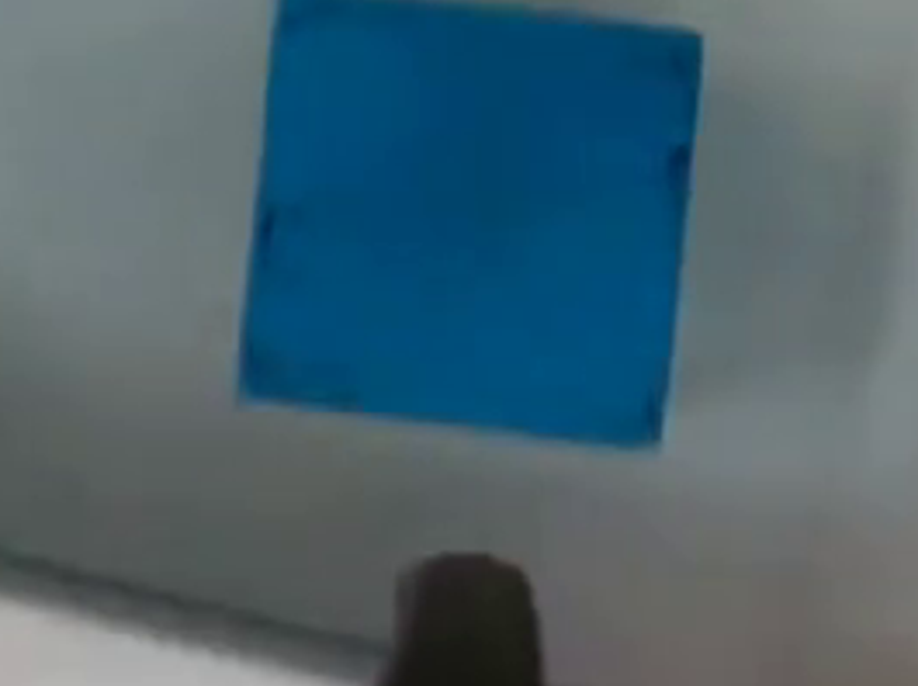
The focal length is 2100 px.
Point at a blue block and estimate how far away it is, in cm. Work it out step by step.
Position in the image: (472, 213)
Edges: (256, 191), (683, 241)
Span in the image = sqrt((683 - 256)^2 + (241 - 191)^2) = 430 px
Actual span ≈ 5.1 cm
Depth = focal length * actual span / span in the image = 2100 * 5.1 / 430 = 24.9 cm
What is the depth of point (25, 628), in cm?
23.9
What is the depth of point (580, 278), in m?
0.248
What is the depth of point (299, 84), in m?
0.253
